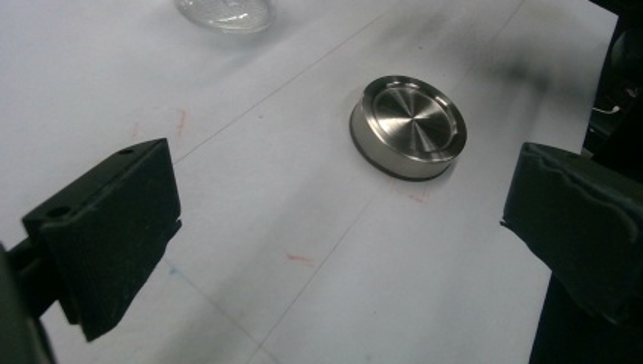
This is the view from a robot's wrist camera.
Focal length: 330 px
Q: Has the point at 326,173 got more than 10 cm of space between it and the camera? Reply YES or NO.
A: YES
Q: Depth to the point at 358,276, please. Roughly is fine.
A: Around 16 cm
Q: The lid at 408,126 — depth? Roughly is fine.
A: Around 20 cm
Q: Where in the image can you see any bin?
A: Not in this picture
